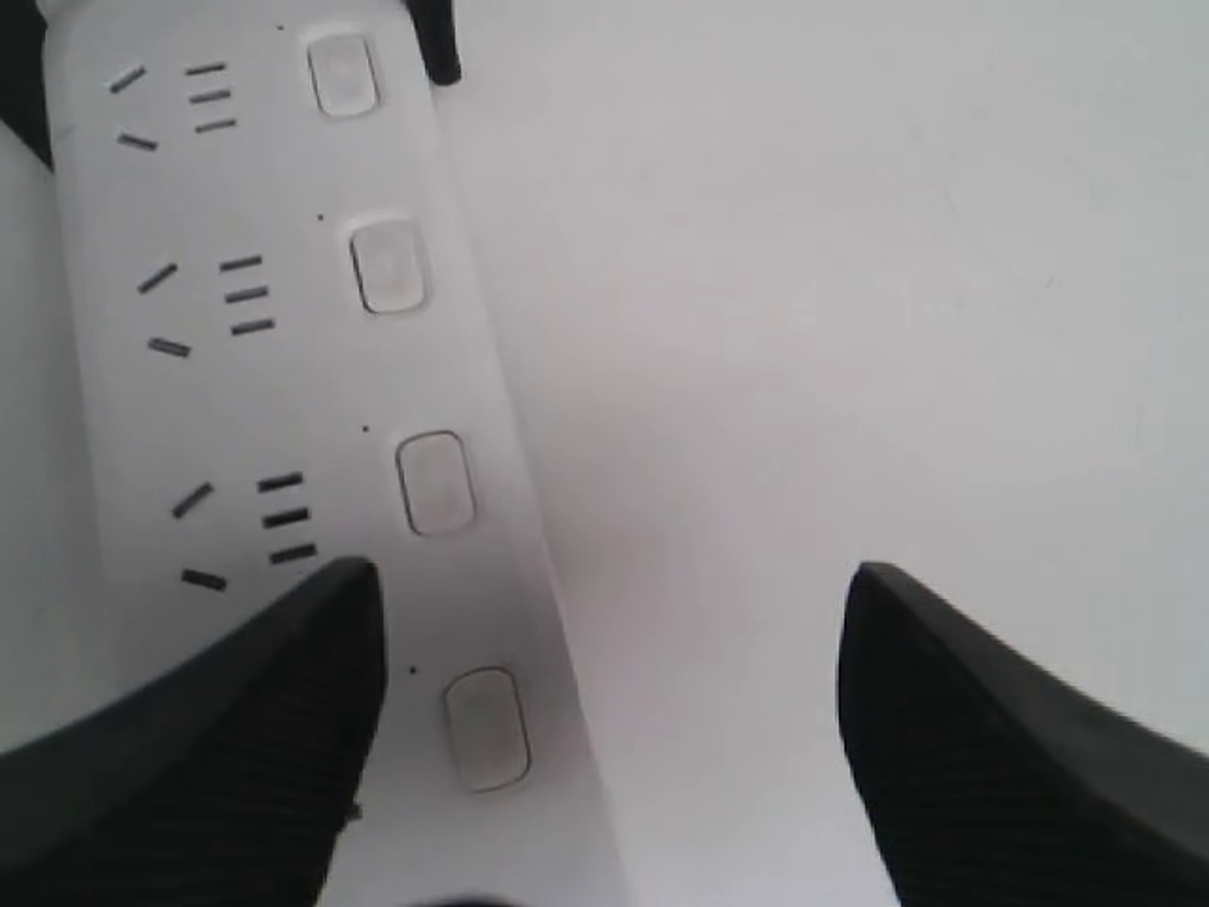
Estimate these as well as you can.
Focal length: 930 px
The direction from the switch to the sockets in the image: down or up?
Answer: Up.
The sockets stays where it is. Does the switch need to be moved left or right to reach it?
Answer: Left.
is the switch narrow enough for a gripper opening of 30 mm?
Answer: Yes.
